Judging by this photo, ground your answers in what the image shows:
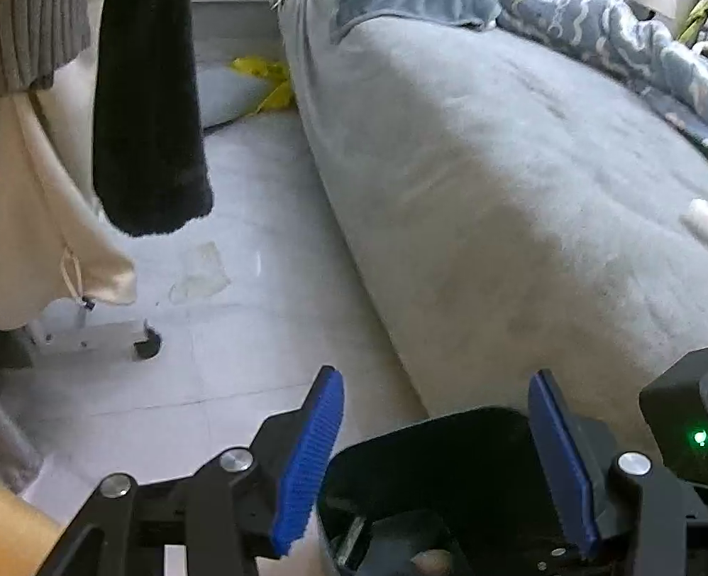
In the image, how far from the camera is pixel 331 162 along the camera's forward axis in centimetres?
85.6

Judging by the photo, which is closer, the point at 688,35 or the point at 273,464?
the point at 273,464

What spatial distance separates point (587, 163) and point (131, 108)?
1.603 feet

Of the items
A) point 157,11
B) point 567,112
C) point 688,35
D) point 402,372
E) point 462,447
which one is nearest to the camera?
point 157,11

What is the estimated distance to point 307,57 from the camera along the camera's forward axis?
40.14 inches

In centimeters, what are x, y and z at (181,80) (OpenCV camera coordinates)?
(-17.8, -19.7, 37.2)

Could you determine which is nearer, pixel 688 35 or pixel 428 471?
pixel 428 471

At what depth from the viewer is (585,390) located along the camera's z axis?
31.2cm

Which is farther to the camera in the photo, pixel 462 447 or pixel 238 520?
pixel 462 447

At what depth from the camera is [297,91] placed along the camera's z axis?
3.577 feet

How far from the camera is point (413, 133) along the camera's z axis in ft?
1.896

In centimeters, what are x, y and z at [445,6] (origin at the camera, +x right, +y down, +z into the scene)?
(19.1, -66.4, 85.9)

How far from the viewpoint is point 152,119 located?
37.8 centimetres

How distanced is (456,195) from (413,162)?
0.116m

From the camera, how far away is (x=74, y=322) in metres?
0.653

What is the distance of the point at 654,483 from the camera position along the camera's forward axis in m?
0.060

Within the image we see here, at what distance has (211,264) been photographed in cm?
83.3

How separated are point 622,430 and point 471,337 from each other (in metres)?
0.202

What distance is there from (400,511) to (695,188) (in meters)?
0.606

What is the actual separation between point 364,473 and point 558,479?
1.120 ft

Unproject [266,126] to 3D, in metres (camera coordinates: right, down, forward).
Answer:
(-0.280, -0.482, 1.246)

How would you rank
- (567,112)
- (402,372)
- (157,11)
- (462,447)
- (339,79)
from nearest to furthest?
(157,11)
(462,447)
(567,112)
(402,372)
(339,79)

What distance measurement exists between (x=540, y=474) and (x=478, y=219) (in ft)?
0.895
